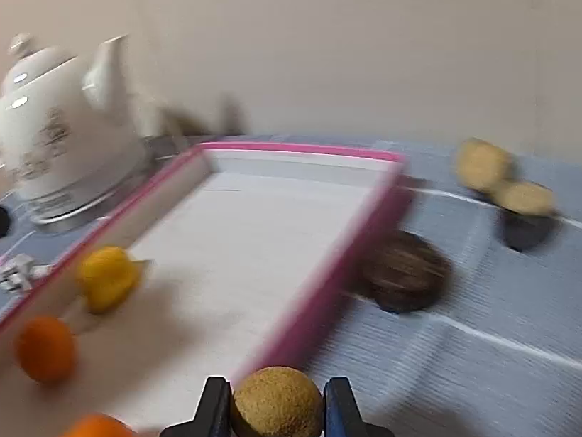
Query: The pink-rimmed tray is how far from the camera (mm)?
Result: 217
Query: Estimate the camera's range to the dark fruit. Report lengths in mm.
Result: 205
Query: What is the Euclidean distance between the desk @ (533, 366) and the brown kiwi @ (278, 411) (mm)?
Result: 128
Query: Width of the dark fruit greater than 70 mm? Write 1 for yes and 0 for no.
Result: 0
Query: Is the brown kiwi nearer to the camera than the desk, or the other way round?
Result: brown kiwi
